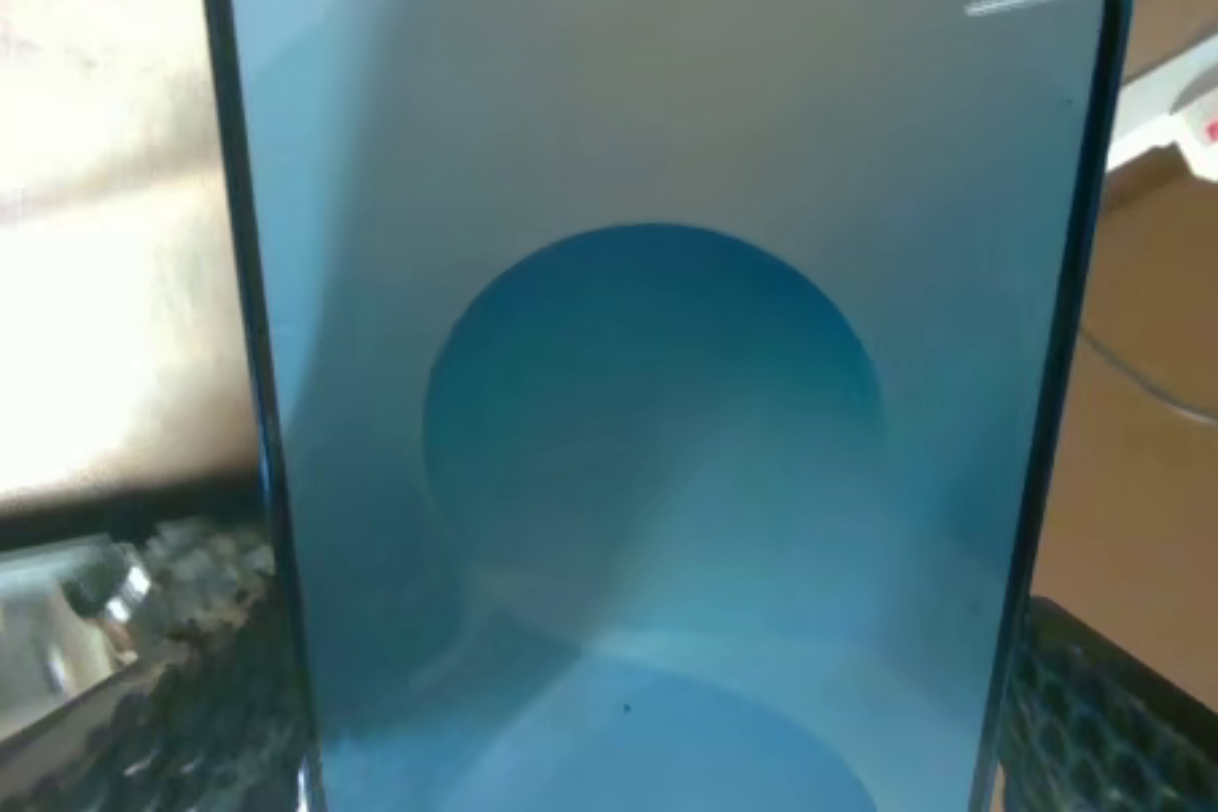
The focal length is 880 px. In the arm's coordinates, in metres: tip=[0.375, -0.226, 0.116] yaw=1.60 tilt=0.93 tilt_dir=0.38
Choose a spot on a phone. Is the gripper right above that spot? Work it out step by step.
Phone: pixel (662, 125)
Where the gripper would land: (659, 638)
Error right in the image ≈ 0.019 m
Error up in the image ≈ 0.034 m
Image right, in the arm's axes = (cos(yaw), sin(yaw)) = (cos(1.60), sin(1.60)) = (-0.029, 1.000)
Image up, in the arm's axes = (-sin(yaw), cos(yaw)) = (-1.000, -0.029)
Move = error right · image right + error up · image up = 0.019 · (-0.029, 1.000) + 0.034 · (-1.000, -0.029) = (-0.035, 0.018) m
Goal = tip + move = (0.375, -0.226) + (-0.035, 0.018) = (0.340, -0.208) m
Distance to move = √((-0.035)² + 0.018²) = 0.039 m
Lined up (within 0.02 m)? 0.039 ≥ 0.02, so no
